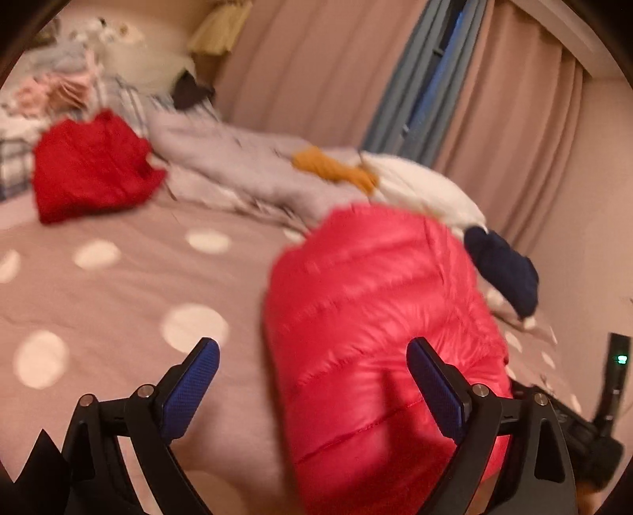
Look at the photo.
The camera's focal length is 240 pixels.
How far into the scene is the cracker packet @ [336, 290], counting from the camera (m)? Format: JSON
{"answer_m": null}

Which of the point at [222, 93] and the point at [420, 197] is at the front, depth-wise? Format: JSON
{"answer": "point at [420, 197]"}

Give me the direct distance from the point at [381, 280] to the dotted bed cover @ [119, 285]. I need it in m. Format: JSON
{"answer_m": 0.296}

